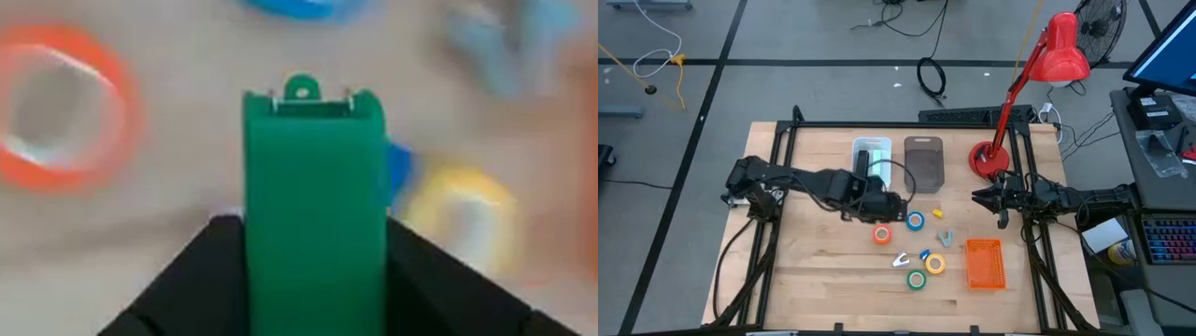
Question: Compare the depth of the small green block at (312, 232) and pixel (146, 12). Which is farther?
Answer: pixel (146, 12)

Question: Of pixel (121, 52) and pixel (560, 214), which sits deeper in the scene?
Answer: pixel (560, 214)

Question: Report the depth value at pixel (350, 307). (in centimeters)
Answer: 9.2

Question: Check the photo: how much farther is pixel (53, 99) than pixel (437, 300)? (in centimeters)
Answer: 19.8

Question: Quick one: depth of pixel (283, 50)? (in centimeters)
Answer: 32.2

